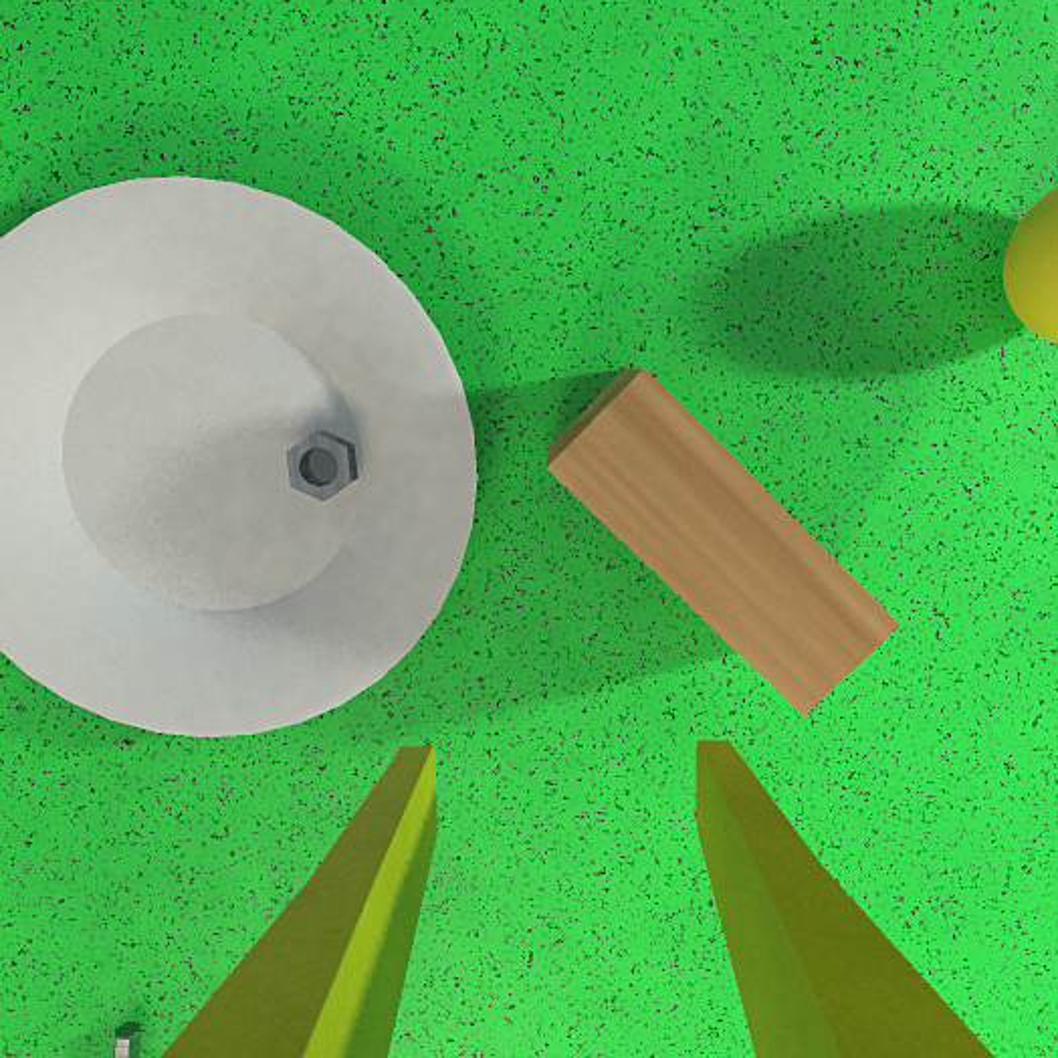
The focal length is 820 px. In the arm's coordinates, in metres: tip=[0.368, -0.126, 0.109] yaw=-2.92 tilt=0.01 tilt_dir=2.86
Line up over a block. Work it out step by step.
Block: at (717, 540)
Going straight down, the gripper lands at: (559, 608)
Offset right in the picture ~ 0.036 m
Offset up in the picture ~ 0.029 m
Picture right, in the arm's axes = (cos(yaw), sin(yaw)) = (cos(-2.92), sin(-2.92)) = (-0.976, -0.220)
Picture up, in the arm's axes = (-sin(yaw), cos(yaw)) = (0.220, -0.976)
Move = offset right * picture right + offset up * picture up = 0.036 * (-0.976, -0.220) + 0.029 * (0.220, -0.976) = (-0.029, -0.036) m
Target = tip + move = (0.368, -0.126) + (-0.029, -0.036) = (0.339, -0.162) m
Distance to move = sqrt((-0.029)**2 + (-0.036)**2) = 0.046 m
Lined up to begin with (within 0.02 m)? 0.046 >= 0.02, so no
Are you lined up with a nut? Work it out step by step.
Nut: at (303, 473)
Going straight down, the gripper lands at: (559, 608)
Offset right in the picture ~ -0.067 m
Offset up in the picture ~ 0.042 m
Picture right, in the arm's axes = (cos(yaw), sin(yaw)) = (cos(-2.92), sin(-2.92)) = (-0.976, -0.220)
Picture up, in the arm's axes = (-sin(yaw), cos(yaw)) = (0.220, -0.976)
Move = offset right * picture right + offset up * picture up = -0.067 * (-0.976, -0.220) + 0.042 * (0.220, -0.976) = (0.075, -0.026) m
Target = tip + move = (0.368, -0.126) + (0.075, -0.026) = (0.443, -0.152) m
Distance to move = sqrt(0.075**2 + (-0.026)**2) = 0.079 m
Lined up (within 0.02 m)? 0.079 >= 0.02, so no
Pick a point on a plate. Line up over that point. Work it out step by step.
Plate: at (188, 469)
Going straight down, the gripper lands at: (559, 608)
Offset right in the picture ~ -0.100 m
Offset up in the picture ~ 0.043 m
Picture right, in the arm's axes = (cos(yaw), sin(yaw)) = (cos(-2.92), sin(-2.92)) = (-0.976, -0.220)
Picture up, in the arm's axes = (-sin(yaw), cos(yaw)) = (0.220, -0.976)
Move = offset right * picture right + offset up * picture up = -0.100 * (-0.976, -0.220) + 0.043 * (0.220, -0.976) = (0.107, -0.020) m
Target = tip + move = (0.368, -0.126) + (0.107, -0.020) = (0.475, -0.146) m
Distance to move = sqrt(0.107**2 + (-0.020)**2) = 0.109 m
Lined up to begin with (within 0.02 m)? 0.109 >= 0.02, so no
